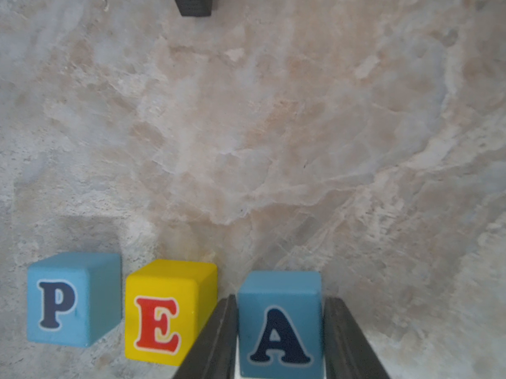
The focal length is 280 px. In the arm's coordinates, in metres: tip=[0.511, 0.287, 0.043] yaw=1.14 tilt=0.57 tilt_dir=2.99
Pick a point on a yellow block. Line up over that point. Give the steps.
Yellow block: at (171, 291)
Where the gripper would land: (282, 308)
Error right in the picture ≈ -0.042 m
Error up in the picture ≈ 0.001 m
Picture right, in the arm's axes = (cos(yaw), sin(yaw)) = (cos(1.14), sin(1.14)) = (0.418, 0.909)
Picture up, in the arm's axes = (-sin(yaw), cos(yaw)) = (-0.909, 0.418)
Move = error right * picture right + error up * picture up = -0.042 * (0.418, 0.909) + 0.001 * (-0.909, 0.418) = (-0.018, -0.038) m
Target = tip + move = (0.511, 0.287) + (-0.018, -0.038) = (0.493, 0.249) m
Length of the move = sqrt((-0.018)^2 + (-0.038)^2) = 0.042 m
Lined up before moving (within 0.02 m)? 0.042 >= 0.02, so no
